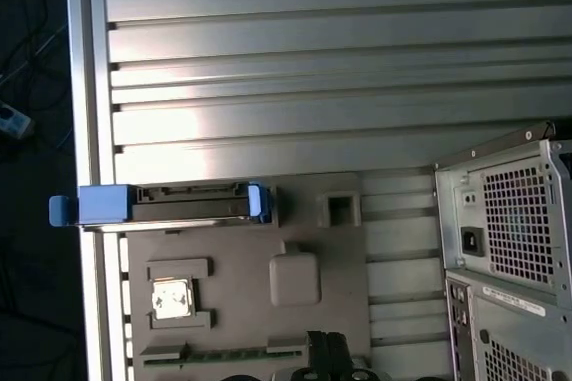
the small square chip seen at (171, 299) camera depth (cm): 35.0
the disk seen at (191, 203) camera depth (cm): 21.8
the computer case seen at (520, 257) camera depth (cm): 27.3
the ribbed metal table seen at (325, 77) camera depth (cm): 37.8
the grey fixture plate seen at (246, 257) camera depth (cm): 36.5
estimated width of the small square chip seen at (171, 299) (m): 0.035
